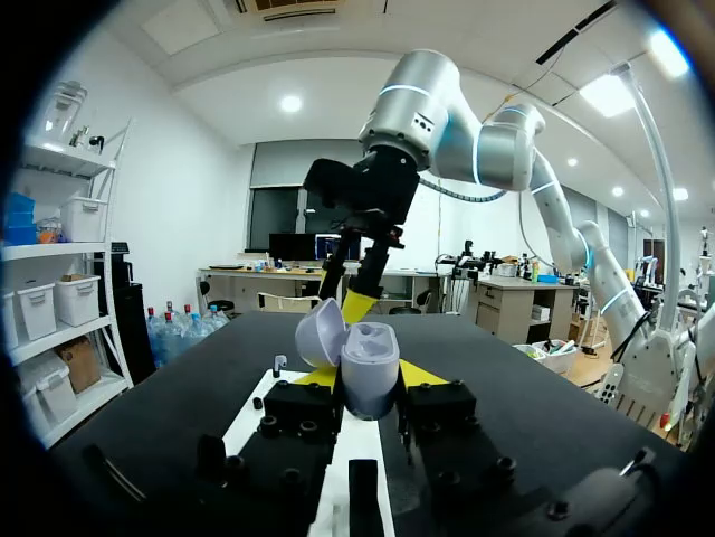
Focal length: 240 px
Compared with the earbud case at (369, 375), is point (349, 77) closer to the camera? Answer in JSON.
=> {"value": false}
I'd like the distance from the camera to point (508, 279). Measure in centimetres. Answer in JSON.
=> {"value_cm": 208.7}
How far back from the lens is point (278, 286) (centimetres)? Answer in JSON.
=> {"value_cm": 262.2}
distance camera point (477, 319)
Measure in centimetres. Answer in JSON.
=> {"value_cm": 192.9}
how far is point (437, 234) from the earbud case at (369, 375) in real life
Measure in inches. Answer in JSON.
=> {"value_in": 113.7}
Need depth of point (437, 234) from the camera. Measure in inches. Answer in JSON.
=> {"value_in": 110.3}
